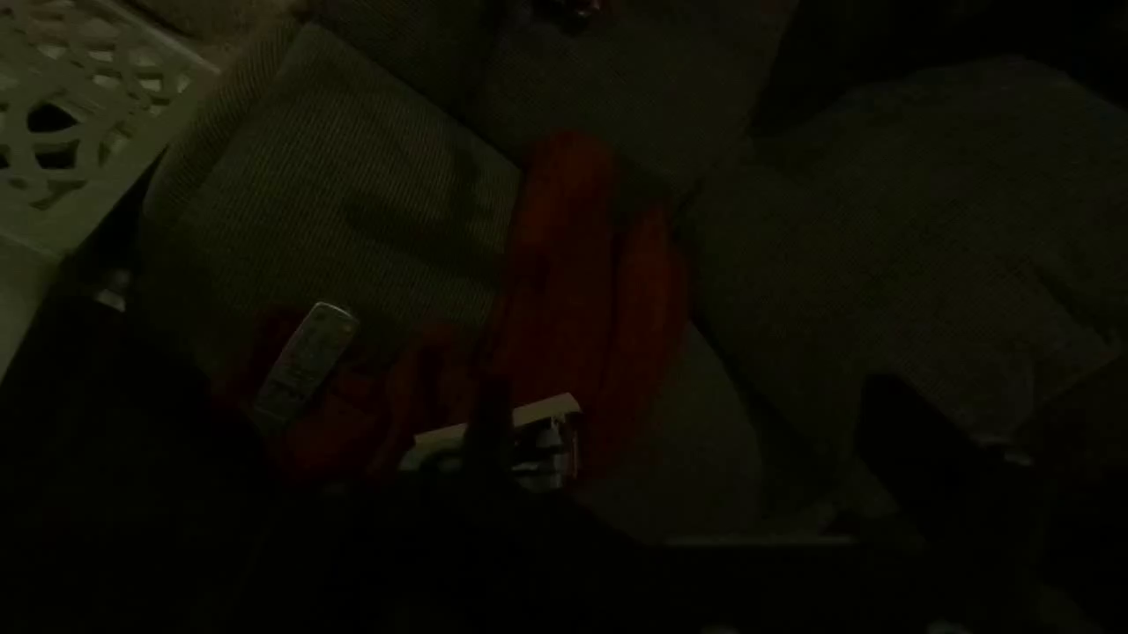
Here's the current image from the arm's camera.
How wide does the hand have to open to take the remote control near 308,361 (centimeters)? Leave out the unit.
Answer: 4.7
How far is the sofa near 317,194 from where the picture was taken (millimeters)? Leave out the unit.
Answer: 615
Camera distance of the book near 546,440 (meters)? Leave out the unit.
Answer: 0.683
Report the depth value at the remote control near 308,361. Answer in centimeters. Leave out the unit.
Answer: 61.8
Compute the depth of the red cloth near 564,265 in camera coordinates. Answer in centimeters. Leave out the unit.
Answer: 72.6
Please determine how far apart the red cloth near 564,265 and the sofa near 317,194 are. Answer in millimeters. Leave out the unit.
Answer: 266
